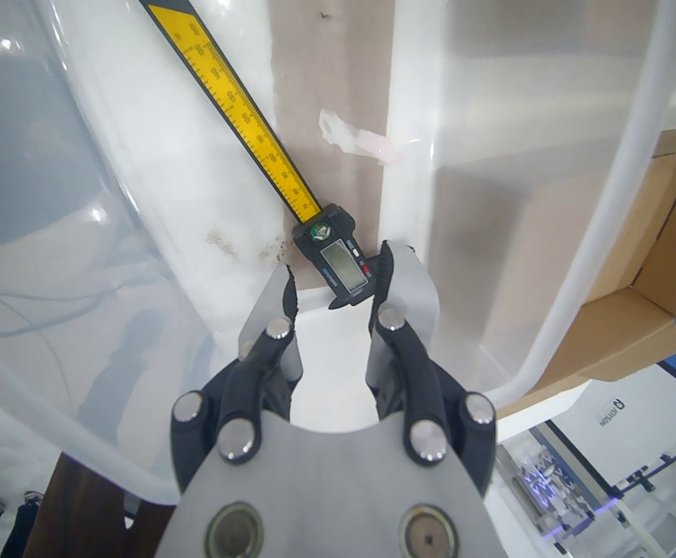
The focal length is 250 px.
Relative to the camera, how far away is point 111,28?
0.089 m

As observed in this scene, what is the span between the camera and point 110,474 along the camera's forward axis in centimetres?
8.6

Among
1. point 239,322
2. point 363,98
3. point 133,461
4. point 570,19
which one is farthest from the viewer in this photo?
point 239,322

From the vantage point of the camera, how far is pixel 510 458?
3.313 metres

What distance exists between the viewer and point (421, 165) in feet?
0.503

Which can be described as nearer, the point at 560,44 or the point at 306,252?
the point at 560,44

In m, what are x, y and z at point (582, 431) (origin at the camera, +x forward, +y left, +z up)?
(2.263, -2.408, -1.592)

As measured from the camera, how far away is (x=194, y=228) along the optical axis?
14.1 centimetres

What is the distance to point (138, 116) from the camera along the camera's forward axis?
10.8 cm

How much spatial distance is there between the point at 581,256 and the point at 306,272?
5.54 inches

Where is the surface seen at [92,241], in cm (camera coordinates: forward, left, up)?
(10.2, 10.4, 1.2)

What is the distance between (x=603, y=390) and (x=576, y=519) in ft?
6.991

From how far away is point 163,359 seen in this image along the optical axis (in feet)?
0.434

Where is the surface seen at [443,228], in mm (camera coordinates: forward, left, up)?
(165, -70, 26)

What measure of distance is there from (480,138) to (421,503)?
0.141 m

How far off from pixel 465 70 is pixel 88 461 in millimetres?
225

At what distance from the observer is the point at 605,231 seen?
0.081 m

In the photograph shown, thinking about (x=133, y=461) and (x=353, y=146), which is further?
(x=353, y=146)

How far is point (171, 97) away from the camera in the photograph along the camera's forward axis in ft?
0.352

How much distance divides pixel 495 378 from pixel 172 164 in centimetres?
20.4

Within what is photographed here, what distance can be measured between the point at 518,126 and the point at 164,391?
0.204m

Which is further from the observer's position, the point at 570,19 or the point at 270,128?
the point at 270,128

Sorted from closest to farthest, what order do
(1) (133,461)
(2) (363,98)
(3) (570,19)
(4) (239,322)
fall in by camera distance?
(3) (570,19) → (1) (133,461) → (2) (363,98) → (4) (239,322)
